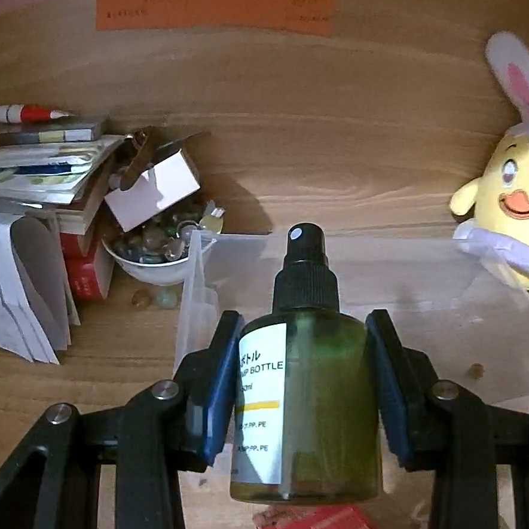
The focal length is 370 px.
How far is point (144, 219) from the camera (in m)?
0.27
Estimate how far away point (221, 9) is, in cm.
26.0
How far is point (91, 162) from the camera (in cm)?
20.9
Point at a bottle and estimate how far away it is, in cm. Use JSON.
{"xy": [308, 422], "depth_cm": 7.9}
